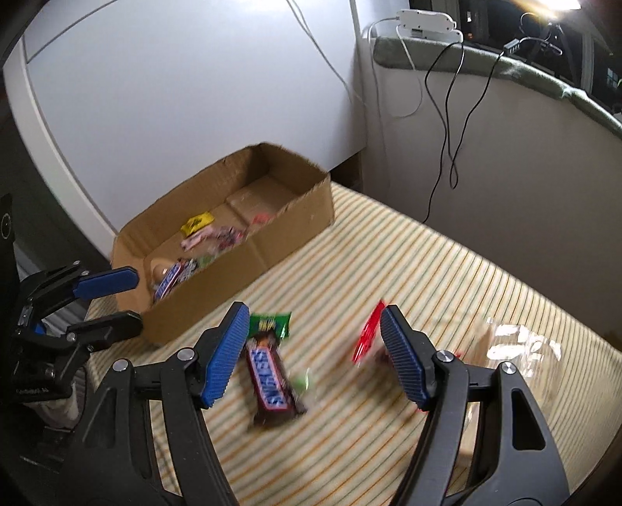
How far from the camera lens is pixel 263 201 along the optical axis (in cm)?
31.6

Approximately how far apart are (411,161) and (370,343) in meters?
0.52

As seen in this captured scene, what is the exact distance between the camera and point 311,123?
468mm

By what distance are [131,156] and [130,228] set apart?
0.11 meters

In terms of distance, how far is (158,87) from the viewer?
9.08 inches

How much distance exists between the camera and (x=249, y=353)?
0.18 meters

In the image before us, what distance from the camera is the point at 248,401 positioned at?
6.47 inches

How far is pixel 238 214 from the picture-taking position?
0.31 meters

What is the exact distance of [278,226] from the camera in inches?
8.51

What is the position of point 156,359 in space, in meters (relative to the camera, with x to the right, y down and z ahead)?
(-0.166, 0.120, 0.195)

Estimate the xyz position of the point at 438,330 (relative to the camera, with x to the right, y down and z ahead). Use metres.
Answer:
(0.108, 0.072, 0.177)

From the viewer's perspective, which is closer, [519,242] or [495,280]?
[495,280]

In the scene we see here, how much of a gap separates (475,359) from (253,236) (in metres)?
0.21

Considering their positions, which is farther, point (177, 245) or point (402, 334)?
point (177, 245)

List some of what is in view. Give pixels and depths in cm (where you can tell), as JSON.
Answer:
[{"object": "green packet", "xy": [271, 323], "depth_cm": 20.6}, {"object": "cardboard box", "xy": [271, 249], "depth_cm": 22.9}, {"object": "red packet", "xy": [367, 331], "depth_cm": 16.7}, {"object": "crumpled clear wrapper", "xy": [521, 346]}]

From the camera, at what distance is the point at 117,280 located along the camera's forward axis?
0.431ft

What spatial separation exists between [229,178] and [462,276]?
328 millimetres

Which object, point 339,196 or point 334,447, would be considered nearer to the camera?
point 334,447
